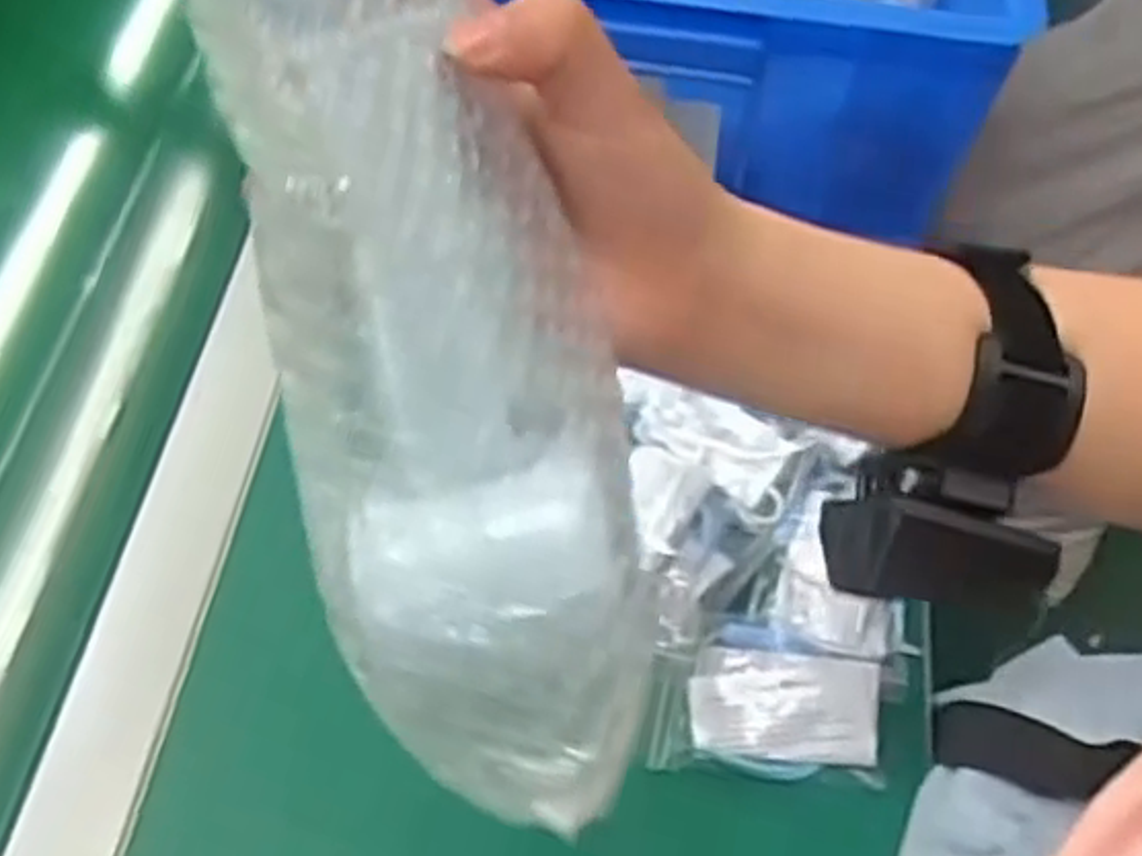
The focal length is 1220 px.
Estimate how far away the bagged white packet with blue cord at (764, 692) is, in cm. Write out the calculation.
Edges: (652, 692), (878, 711)
True size ≈ 9.0 cm
Size in the image = sqrt((878 - 652)^2 + (711 - 692)^2) = 227 px
Distance from the camera = focal length * true size / size in the image = 1220 * 9.0 / 227 = 48.4 cm
